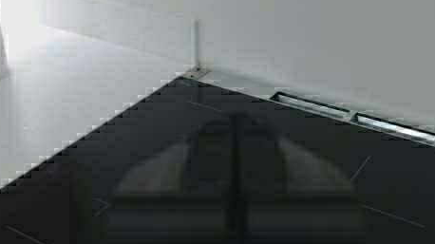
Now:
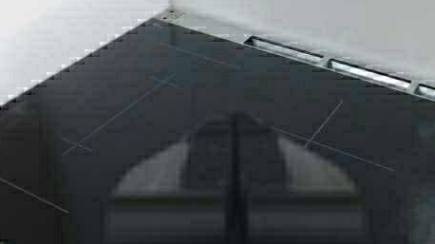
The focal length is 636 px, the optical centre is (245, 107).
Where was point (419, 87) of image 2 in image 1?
out of view
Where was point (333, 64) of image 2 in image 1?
[358, 117]
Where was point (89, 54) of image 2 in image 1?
[119, 115]
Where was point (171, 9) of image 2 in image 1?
[198, 67]
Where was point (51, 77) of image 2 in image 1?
[82, 138]
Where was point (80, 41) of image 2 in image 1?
[110, 101]
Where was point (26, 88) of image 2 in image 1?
[57, 149]
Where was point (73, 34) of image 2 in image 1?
[103, 94]
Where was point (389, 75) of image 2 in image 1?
[413, 128]
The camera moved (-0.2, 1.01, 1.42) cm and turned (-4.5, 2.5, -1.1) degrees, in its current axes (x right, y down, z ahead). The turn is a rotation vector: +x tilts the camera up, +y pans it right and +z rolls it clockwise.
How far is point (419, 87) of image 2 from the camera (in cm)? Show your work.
Match in image 1: out of view, so can't triangulate
Depth ≈ 95.0 cm
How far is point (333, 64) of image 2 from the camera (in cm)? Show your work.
Match in image 1: (358, 117)
Lens distortion: small
Corrected for the turn = (358, 117) rotated by (4.5, -2.5, 1.1) degrees = (330, 69)
Disparity in y = 69 - 64 = 5 px, too small to triangulate
Depth ≈ 101.0 cm
